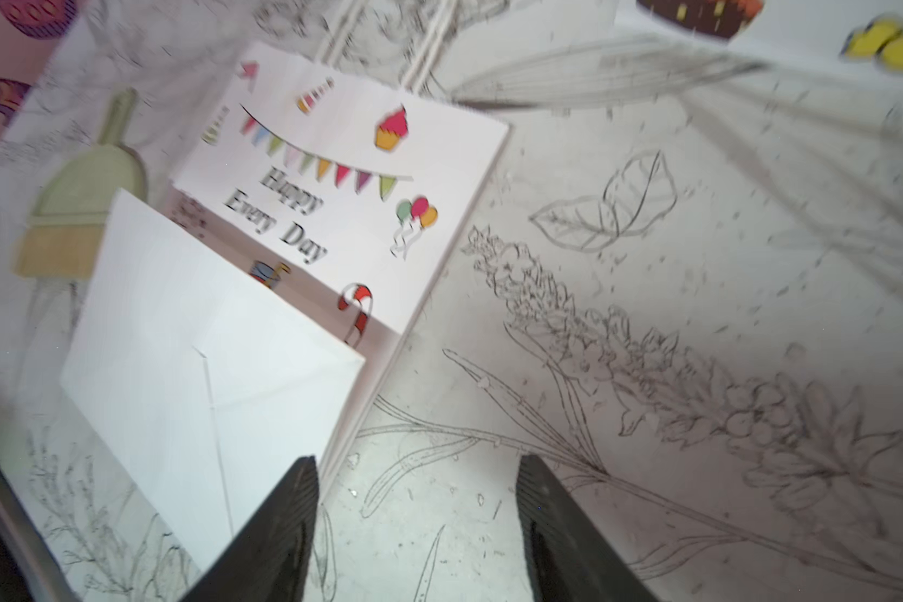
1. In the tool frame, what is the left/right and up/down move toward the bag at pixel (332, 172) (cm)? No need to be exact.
5 to the left, 4 up
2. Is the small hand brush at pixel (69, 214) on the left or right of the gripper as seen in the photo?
left
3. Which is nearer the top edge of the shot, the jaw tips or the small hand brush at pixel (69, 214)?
the small hand brush at pixel (69, 214)
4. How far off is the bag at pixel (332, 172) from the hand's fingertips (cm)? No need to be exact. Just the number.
18
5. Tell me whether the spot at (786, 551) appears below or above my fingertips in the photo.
below
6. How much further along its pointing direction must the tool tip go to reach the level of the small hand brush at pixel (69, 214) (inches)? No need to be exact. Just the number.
9
